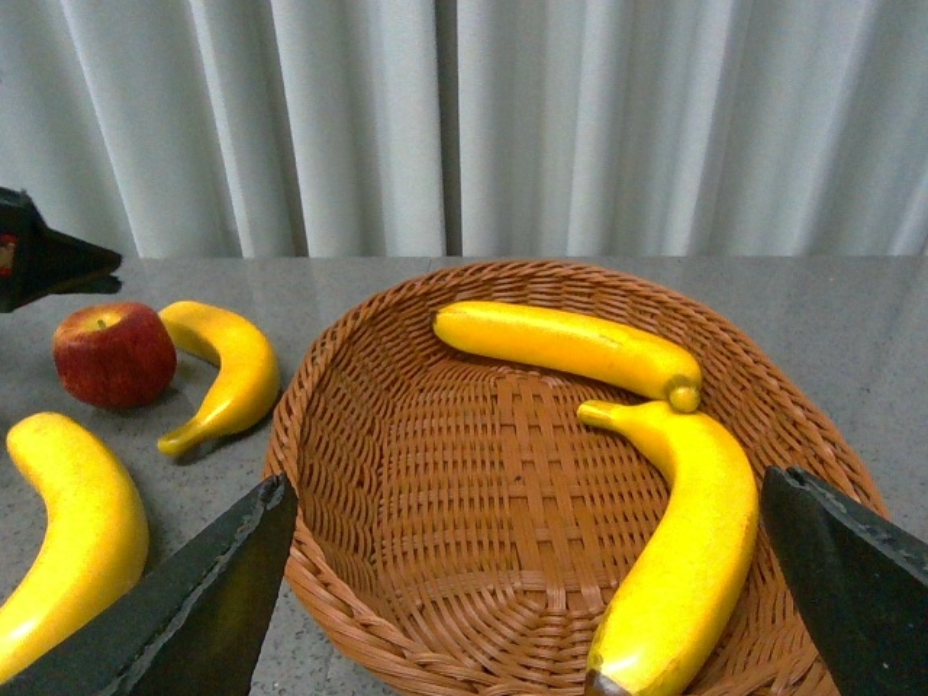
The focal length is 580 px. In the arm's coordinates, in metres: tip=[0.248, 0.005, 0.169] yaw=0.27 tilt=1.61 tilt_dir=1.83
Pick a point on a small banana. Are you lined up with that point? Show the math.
Small banana: at (616, 354)
Spot straight below the gripper: below the image
Gap right in the image ≈ 0.083 m
Gap up in the image ≈ 0.234 m
Image right, in the arm's axes = (cos(yaw), sin(yaw)) = (cos(0.27), sin(0.27)) = (0.964, 0.267)
Image up, in the arm's axes = (-sin(yaw), cos(yaw)) = (-0.267, 0.964)
Move = gap right × image right + gap up × image up = 0.083 × (0.964, 0.267) + 0.234 × (-0.267, 0.964) = (0.018, 0.248) m
Goal = tip + move = (0.248, 0.005) + (0.018, 0.248) = (0.266, 0.253) m
Length of the move = √(0.018² + 0.248²) = 0.249 m
Lined up (within 0.02 m)? 0.249 ≥ 0.02, so no
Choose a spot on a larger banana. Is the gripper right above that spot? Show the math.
Larger banana: at (669, 612)
Spot straight below the gripper: below the image
Gap right in the image ≈ 0.059 m
Gap up in the image ≈ 0.054 m
Image right, in the arm's axes = (cos(yaw), sin(yaw)) = (cos(0.27), sin(0.27)) = (0.964, 0.267)
Image up, in the arm's axes = (-sin(yaw), cos(yaw)) = (-0.267, 0.964)
Move = gap right × image right + gap up × image up = 0.059 × (0.964, 0.267) + 0.054 × (-0.267, 0.964) = (0.042, 0.068) m
Goal = tip + move = (0.248, 0.005) + (0.042, 0.068) = (0.290, 0.073) m
Length of the move = √(0.042² + 0.068²) = 0.080 m
Lined up (within 0.02 m)? 0.080 ≥ 0.02, so no
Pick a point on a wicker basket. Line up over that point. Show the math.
Wicker basket: at (471, 528)
Spot straight below the gripper: below the image
Gap right in the image ≈ -0.009 m
Gap up in the image ≈ 0.133 m
Image right, in the arm's axes = (cos(yaw), sin(yaw)) = (cos(0.27), sin(0.27)) = (0.964, 0.267)
Image up, in the arm's axes = (-sin(yaw), cos(yaw)) = (-0.267, 0.964)
Move = gap right × image right + gap up × image up = -0.009 × (0.964, 0.267) + 0.133 × (-0.267, 0.964) = (-0.044, 0.126) m
Goal = tip + move = (0.248, 0.005) + (-0.044, 0.126) = (0.204, 0.131) m
Length of the move = √((-0.044)² + 0.126²) = 0.133 m
Lined up before the move (within 0.02 m)? 0.133 ≥ 0.02, so no
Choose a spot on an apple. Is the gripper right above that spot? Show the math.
Apple: at (113, 354)
Spot straight below the gripper: below the image
Gap right in the image ≈ -0.230 m
Gap up in the image ≈ 0.240 m
Image right, in the arm's axes = (cos(yaw), sin(yaw)) = (cos(0.27), sin(0.27)) = (0.964, 0.267)
Image up, in the arm's axes = (-sin(yaw), cos(yaw)) = (-0.267, 0.964)
Move = gap right × image right + gap up × image up = -0.230 × (0.964, 0.267) + 0.240 × (-0.267, 0.964) = (-0.286, 0.170) m
Goal = tip + move = (0.248, 0.005) + (-0.286, 0.170) = (-0.038, 0.175) m
Length of the move = √((-0.286)² + 0.170²) = 0.333 m
Lined up (within 0.02 m)? 0.333 ≥ 0.02, so no
